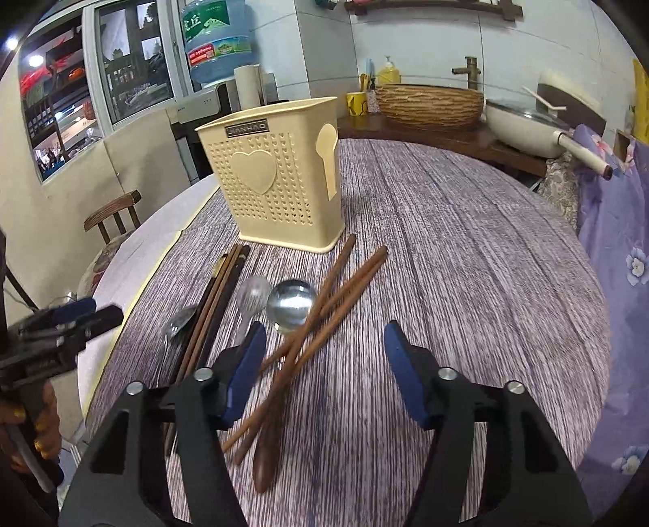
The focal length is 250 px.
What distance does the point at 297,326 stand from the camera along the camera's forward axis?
194 millimetres

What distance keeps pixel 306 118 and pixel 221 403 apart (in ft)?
0.634

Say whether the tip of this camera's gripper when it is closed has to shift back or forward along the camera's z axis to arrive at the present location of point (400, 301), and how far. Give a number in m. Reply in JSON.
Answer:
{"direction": "forward", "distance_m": 0.081}

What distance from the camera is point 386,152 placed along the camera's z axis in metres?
0.499

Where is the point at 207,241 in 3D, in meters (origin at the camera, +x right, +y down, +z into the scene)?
(-0.167, -0.028, 0.324)

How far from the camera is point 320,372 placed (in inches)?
6.73

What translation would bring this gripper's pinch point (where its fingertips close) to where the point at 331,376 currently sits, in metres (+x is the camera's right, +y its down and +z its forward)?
(0.003, 0.047, 0.038)

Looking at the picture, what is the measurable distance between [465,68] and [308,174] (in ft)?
3.069

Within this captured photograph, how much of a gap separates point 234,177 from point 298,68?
2.513 feet

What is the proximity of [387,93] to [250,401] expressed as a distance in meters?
0.812

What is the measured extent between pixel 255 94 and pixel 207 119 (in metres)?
0.207

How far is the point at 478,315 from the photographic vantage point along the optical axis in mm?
182

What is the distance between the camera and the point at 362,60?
34.58 inches

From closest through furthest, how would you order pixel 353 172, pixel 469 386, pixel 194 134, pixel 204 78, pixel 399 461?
pixel 469 386 → pixel 399 461 → pixel 353 172 → pixel 204 78 → pixel 194 134

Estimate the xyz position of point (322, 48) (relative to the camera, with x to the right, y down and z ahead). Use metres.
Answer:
(-0.011, -0.833, 0.707)

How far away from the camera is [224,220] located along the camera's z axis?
1.174 ft

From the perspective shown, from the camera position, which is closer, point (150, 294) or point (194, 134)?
point (150, 294)

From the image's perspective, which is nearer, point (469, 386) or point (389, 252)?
point (469, 386)

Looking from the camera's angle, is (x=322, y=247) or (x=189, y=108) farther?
(x=189, y=108)

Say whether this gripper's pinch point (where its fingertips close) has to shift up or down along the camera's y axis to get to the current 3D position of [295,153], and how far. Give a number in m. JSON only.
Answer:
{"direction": "up", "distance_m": 0.129}

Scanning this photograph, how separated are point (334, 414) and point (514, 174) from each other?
29.06 inches

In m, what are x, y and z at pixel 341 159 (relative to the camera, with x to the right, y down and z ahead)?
(0.033, -0.213, 0.491)

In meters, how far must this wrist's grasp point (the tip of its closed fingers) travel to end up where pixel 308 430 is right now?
0.077

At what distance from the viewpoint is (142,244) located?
35.7 centimetres

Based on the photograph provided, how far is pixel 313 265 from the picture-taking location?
259 millimetres

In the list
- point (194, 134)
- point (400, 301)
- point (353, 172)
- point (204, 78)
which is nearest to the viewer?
point (400, 301)

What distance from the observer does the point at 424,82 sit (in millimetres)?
817
